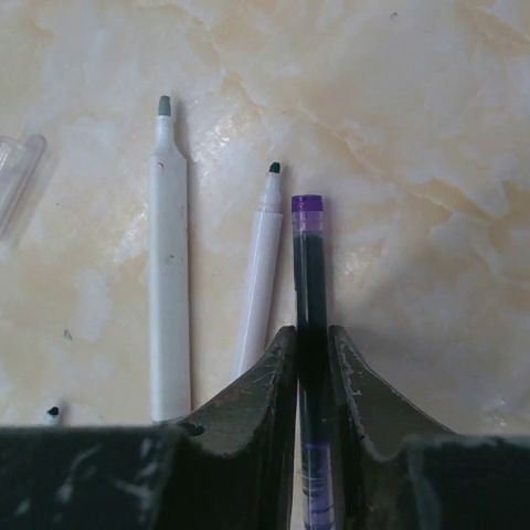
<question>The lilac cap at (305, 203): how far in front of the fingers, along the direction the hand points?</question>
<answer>About 2.8 cm along the axis.</answer>
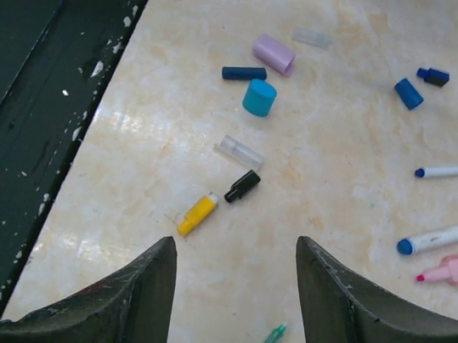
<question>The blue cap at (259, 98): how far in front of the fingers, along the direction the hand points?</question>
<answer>About 19.5 cm along the axis.</answer>
